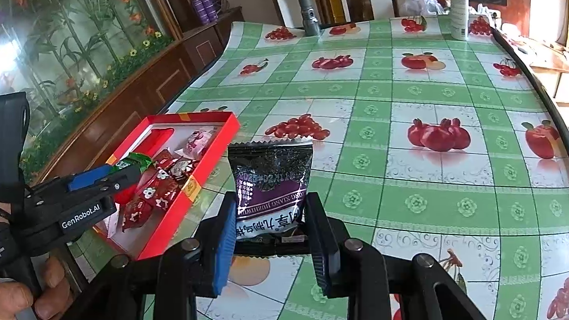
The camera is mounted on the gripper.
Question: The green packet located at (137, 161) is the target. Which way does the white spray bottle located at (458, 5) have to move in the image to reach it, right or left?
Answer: left

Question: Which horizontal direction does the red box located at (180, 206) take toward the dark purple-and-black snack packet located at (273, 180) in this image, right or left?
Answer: right

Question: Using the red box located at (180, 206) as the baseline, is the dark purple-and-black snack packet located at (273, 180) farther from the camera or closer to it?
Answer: closer

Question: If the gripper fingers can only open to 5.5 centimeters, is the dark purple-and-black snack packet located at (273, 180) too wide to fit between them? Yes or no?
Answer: No

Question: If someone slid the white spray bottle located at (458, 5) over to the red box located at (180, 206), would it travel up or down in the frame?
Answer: down

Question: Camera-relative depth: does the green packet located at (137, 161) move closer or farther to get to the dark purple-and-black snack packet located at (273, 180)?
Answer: closer

